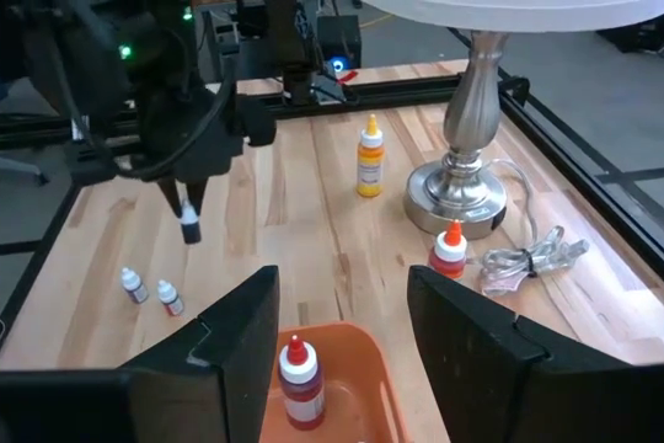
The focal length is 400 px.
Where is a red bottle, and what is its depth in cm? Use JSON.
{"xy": [300, 375], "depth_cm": 28.5}
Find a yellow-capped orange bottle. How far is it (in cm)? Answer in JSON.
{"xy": [371, 139], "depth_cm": 51.0}
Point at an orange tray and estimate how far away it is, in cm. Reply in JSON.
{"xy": [363, 419], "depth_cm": 34.5}
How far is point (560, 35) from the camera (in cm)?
312.8
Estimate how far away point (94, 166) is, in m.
0.313
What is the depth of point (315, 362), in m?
0.290
